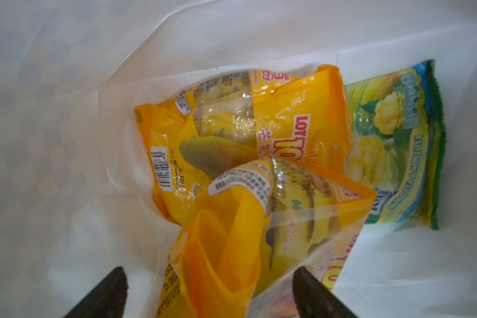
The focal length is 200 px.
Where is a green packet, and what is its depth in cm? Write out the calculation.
Pixel: (394, 159)
Endpoints: (394, 222), (395, 72)
Size in pixels = √((395 − 394)² + (222 − 72)²) = 150 px
Physical size ≈ 12.2 cm
Depth = focal length × physical size ÷ size in pixels = 200 × 12.2 ÷ 150 = 16.3 cm
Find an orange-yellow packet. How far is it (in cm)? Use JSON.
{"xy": [248, 115], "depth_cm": 14.9}
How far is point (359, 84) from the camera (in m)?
0.157
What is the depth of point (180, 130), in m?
0.165
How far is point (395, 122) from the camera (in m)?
0.153
